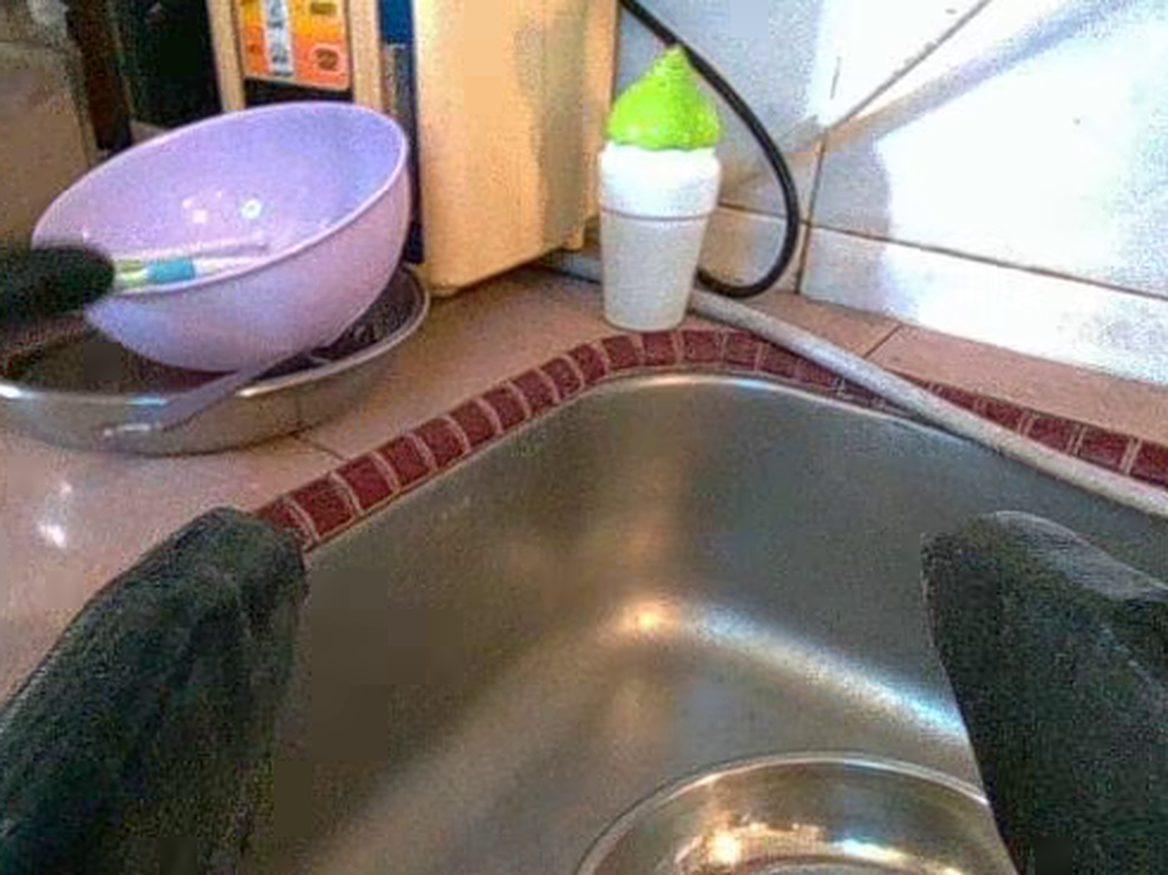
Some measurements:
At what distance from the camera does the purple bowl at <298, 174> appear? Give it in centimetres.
approx. 40 cm
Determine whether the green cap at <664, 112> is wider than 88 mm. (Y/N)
N
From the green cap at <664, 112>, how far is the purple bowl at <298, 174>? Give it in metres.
approx. 0.16 m
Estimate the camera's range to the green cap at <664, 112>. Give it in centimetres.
approx. 40 cm
